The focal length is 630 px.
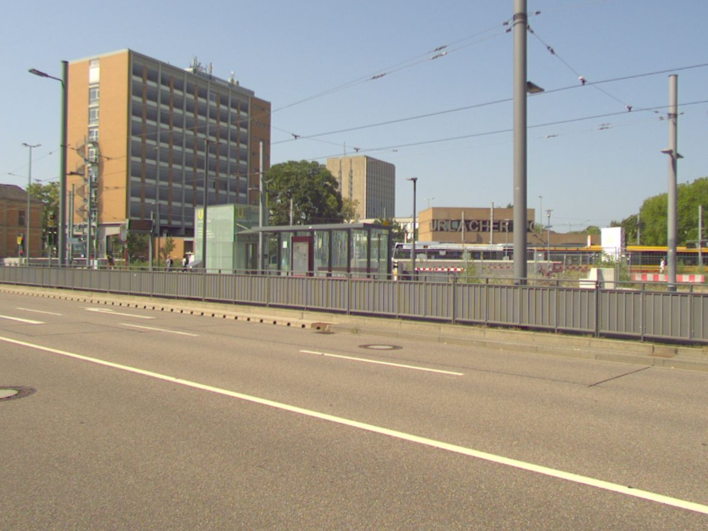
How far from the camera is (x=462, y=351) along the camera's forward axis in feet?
34.9

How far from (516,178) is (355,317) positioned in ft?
15.3

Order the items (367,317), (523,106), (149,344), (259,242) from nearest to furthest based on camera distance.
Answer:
(149,344) → (523,106) → (367,317) → (259,242)

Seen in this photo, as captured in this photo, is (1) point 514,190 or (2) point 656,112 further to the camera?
(2) point 656,112

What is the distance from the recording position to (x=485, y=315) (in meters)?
12.0

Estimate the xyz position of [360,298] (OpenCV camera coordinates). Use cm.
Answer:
(14, 71, 1404)

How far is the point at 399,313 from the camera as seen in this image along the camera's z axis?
13359 millimetres

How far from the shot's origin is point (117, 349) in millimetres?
9796

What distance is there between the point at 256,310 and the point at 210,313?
4.66 feet

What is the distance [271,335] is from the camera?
504 inches

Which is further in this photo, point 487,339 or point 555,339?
point 487,339

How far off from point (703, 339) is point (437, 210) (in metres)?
67.2

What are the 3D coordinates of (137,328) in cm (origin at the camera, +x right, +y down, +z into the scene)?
(-466, 131, 1351)

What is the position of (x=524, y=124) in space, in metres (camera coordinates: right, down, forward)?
(3.17, -2.55, 11.60)

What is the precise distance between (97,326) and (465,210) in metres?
65.9

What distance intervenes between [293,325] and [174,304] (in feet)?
18.9

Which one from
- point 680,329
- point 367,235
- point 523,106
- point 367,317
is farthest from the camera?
point 367,235

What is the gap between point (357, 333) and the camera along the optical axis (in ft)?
43.5

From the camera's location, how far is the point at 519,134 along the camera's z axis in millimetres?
11625

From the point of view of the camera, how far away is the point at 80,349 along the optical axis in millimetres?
9747

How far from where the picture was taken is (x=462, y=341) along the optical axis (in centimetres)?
1160

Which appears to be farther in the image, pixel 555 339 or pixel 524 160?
pixel 524 160

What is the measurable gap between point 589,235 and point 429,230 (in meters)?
20.0
